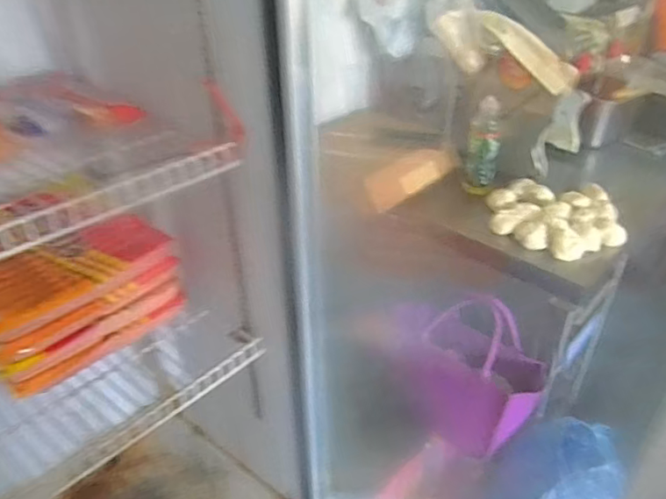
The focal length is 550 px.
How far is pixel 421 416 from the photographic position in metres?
1.181

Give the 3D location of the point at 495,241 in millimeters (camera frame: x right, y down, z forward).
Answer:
(363, -17, 1193)

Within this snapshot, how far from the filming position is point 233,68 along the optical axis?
66.8 centimetres

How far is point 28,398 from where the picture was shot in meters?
0.793

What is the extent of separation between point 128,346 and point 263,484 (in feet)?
1.497

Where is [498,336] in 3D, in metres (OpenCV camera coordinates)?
(0.342, 0.178, 1.087)

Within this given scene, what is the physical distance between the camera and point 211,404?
1.126 meters

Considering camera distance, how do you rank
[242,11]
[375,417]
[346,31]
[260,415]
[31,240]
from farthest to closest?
[346,31] > [375,417] > [260,415] > [242,11] > [31,240]

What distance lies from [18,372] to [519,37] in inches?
43.92

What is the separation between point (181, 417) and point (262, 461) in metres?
0.267

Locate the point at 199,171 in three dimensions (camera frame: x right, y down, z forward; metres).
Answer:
(-0.149, -0.088, 0.669)

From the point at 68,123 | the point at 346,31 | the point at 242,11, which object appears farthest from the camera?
the point at 346,31

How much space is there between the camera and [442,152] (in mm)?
1324

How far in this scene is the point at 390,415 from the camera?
3.906 ft

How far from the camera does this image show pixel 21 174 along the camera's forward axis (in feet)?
2.266

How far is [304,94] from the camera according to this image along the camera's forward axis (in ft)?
1.991

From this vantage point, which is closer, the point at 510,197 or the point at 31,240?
the point at 31,240

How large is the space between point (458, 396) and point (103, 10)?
3.016 feet

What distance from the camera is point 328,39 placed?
1.535m

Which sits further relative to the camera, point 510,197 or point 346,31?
point 346,31

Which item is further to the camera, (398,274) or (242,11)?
(398,274)

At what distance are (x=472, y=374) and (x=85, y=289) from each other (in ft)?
2.403

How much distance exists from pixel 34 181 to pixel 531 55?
3.142 ft
